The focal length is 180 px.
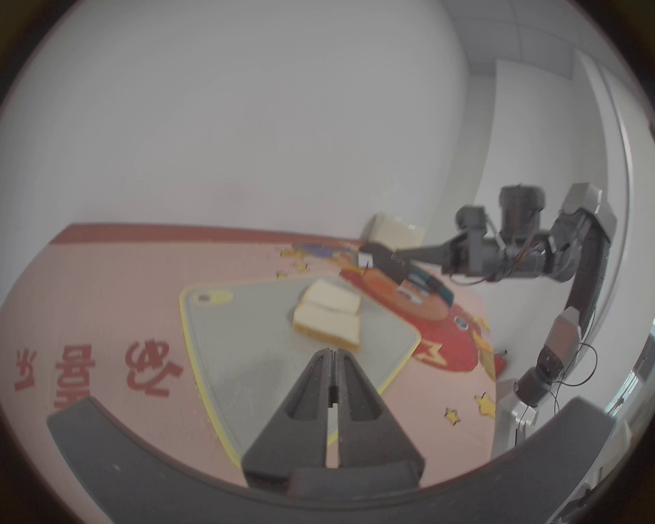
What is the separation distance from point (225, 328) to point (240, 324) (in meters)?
0.016

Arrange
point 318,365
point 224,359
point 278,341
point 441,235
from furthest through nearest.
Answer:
point 441,235 → point 278,341 → point 224,359 → point 318,365

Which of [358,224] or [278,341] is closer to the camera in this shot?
[278,341]

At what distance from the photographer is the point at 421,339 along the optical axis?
223mm

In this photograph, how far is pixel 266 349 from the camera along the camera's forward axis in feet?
0.467

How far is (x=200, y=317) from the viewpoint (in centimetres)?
14.5

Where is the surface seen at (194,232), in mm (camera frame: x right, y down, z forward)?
(-277, -60, 322)

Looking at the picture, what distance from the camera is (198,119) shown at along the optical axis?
254 mm

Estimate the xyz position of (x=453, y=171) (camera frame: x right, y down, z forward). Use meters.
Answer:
(1.039, -0.737, 1.177)

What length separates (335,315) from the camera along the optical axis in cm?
20.4

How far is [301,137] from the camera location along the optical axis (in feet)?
1.387

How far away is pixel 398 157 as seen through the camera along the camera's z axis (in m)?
0.719

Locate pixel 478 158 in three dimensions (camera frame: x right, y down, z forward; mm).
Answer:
(1203, -817, 1023)

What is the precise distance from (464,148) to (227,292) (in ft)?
5.933

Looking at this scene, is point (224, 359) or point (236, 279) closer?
point (224, 359)

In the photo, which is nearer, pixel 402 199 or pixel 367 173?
pixel 367 173

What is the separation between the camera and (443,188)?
1237mm

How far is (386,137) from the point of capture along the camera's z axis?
2.024ft

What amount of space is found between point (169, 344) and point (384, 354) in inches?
8.10

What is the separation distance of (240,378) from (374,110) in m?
0.797

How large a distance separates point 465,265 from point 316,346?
18.0 centimetres

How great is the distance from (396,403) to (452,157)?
1.707m

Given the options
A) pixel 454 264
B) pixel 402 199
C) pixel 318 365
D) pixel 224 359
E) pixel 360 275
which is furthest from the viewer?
pixel 402 199
